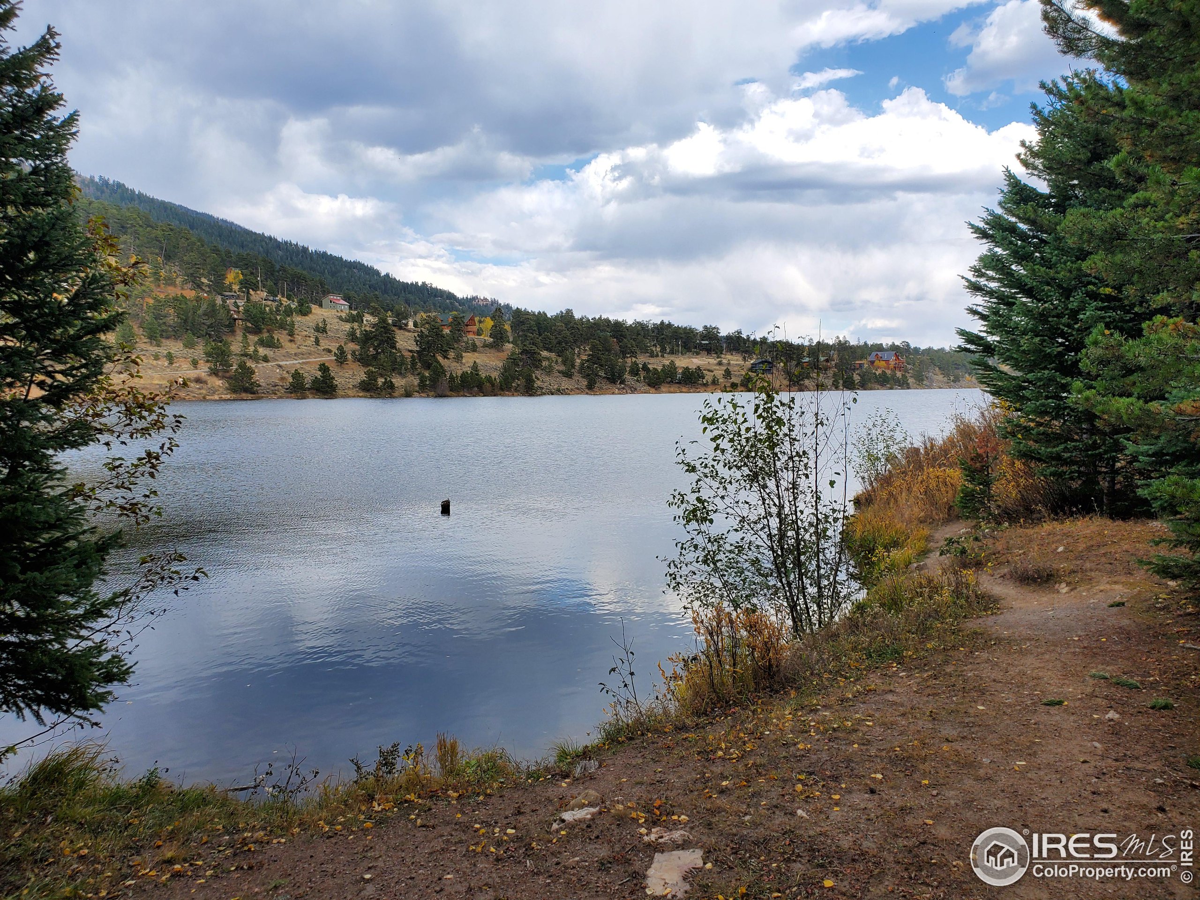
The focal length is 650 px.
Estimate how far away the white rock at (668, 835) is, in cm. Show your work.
Edges: (642, 836), (690, 835)
True span ~ 37.1 cm
Span in the image = sqrt((690 - 642)**2 + (836 - 835)**2) = 48 px
Depth = focal length * true span / span in the image = 650 * 37.1 / 48 = 502.4 cm
